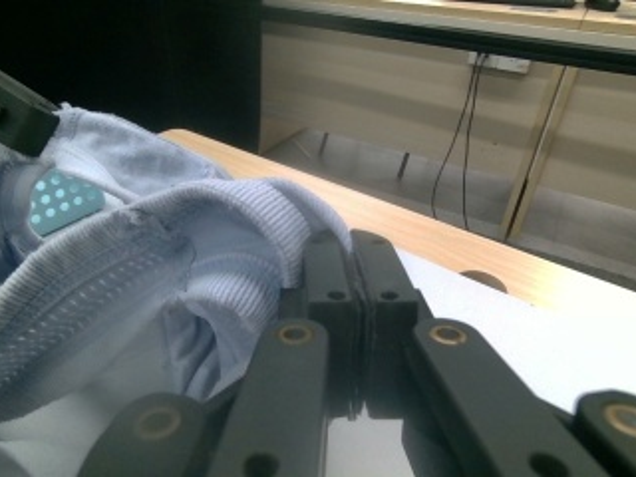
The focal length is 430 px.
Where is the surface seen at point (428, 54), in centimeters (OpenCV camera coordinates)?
(34.4, -57.5, 135.6)

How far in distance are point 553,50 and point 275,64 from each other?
105.8 cm

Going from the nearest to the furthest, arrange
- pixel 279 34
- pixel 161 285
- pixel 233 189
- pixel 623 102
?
pixel 233 189
pixel 161 285
pixel 623 102
pixel 279 34

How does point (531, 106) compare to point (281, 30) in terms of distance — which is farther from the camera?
point (281, 30)

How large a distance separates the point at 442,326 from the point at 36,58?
3.019ft

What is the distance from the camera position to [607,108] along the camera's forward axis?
119.1 cm

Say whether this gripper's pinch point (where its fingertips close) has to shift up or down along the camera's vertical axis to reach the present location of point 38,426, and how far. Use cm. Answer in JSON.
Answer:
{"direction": "down", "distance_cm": 10.6}

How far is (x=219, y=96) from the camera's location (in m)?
1.148

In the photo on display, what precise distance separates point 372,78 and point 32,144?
1437 mm

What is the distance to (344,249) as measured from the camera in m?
0.108

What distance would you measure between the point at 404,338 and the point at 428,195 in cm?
163.9

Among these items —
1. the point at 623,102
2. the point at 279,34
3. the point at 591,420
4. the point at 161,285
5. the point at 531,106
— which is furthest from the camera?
the point at 279,34

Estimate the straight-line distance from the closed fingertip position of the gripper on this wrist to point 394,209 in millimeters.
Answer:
422

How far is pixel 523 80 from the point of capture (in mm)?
1257

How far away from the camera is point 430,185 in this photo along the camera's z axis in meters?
1.629

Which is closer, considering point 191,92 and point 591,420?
point 591,420

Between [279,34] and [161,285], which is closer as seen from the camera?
[161,285]

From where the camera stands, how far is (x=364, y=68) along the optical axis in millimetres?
1488

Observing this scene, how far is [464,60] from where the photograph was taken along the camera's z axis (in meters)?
1.310

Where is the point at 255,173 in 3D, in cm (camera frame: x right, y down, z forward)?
(-8.6, -8.8, 58.7)

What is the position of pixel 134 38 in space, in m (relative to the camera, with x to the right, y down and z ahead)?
(-0.385, -0.419, 0.888)

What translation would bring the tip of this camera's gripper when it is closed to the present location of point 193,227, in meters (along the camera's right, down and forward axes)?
(-0.041, -0.010, 0.011)

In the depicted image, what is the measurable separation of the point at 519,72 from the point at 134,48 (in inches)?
40.61

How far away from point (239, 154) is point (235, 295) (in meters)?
0.551

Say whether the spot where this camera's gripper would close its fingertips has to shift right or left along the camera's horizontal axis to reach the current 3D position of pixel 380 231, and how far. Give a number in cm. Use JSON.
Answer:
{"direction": "right", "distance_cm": 6.4}

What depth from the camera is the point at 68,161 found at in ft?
0.640

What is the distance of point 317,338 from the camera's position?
0.068m
